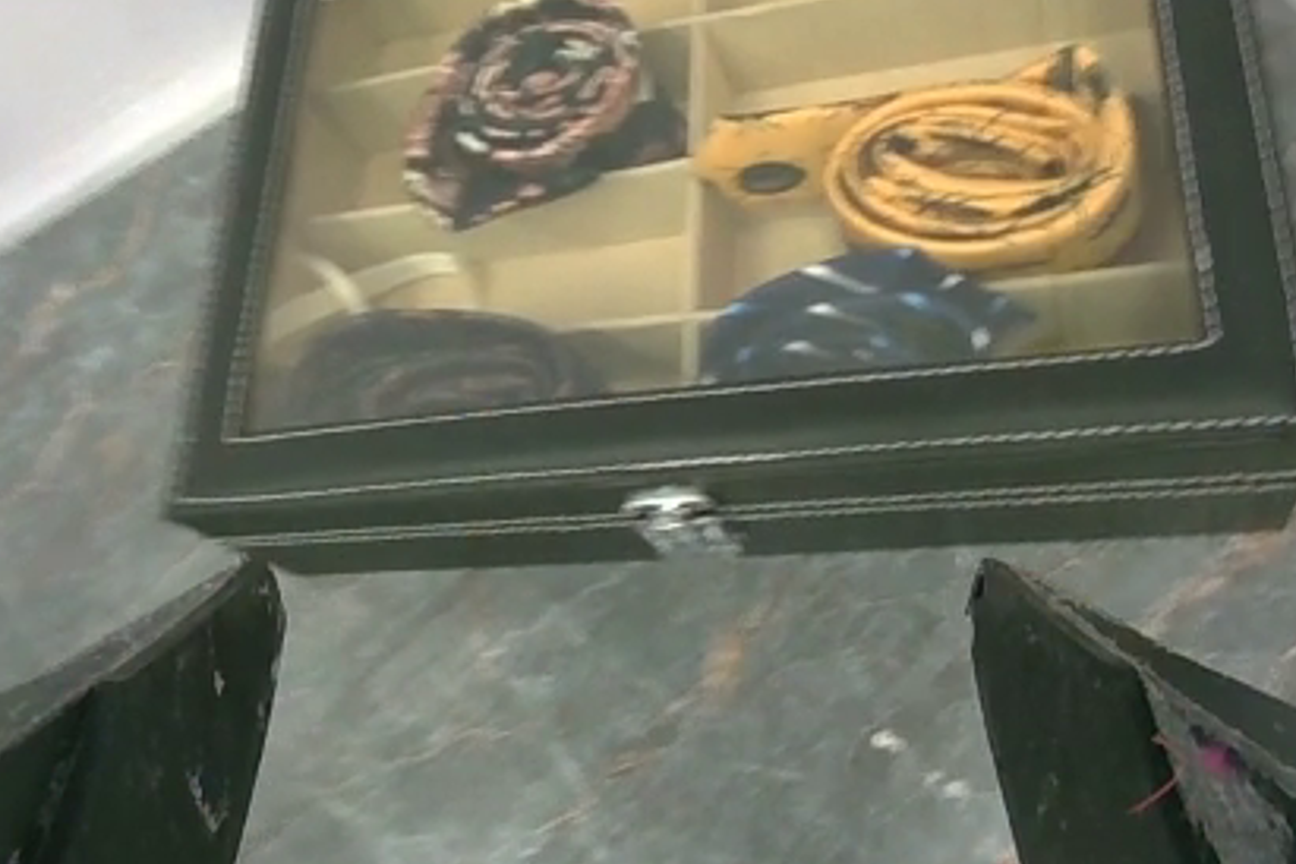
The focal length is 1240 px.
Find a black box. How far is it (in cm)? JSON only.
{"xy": [900, 33], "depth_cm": 39.0}
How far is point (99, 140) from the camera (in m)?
0.585
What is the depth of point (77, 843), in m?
0.096
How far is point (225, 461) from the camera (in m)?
0.391
